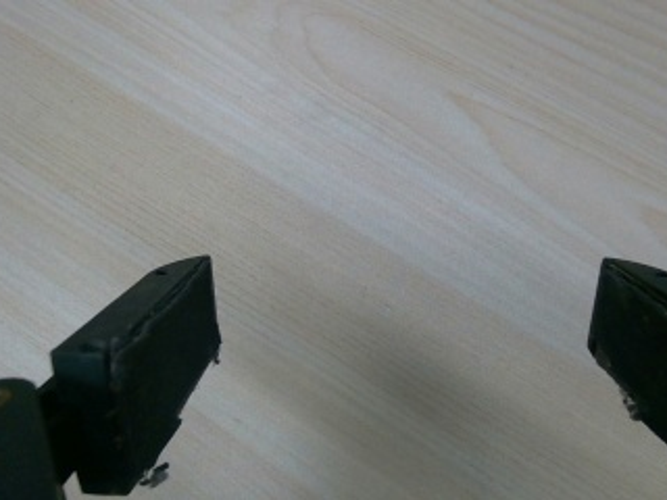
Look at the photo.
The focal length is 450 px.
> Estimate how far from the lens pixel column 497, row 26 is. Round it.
19 cm
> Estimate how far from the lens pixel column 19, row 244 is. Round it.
17 cm
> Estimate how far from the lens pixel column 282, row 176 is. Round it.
17 cm
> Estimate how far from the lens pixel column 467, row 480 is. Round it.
14 cm
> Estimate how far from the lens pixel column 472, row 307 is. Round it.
16 cm
